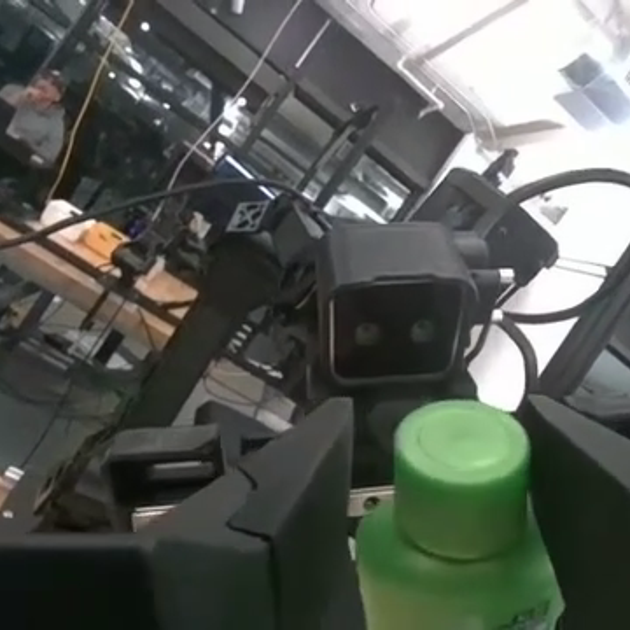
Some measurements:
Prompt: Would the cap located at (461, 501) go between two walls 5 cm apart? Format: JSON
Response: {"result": true}

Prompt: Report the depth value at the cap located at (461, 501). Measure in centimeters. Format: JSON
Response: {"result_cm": 8.6}

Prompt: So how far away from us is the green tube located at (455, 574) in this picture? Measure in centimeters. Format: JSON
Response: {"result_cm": 9.1}

